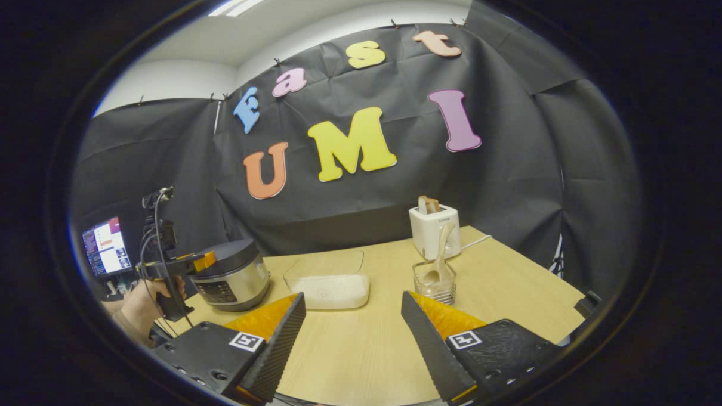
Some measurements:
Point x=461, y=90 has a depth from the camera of twenty-five inches.
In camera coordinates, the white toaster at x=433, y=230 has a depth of twenty-one inches.
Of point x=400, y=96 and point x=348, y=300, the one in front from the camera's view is point x=348, y=300.
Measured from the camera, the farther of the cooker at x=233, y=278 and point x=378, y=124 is point x=378, y=124.
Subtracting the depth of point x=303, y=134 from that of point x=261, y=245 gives five inches.
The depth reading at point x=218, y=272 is fourteen inches.
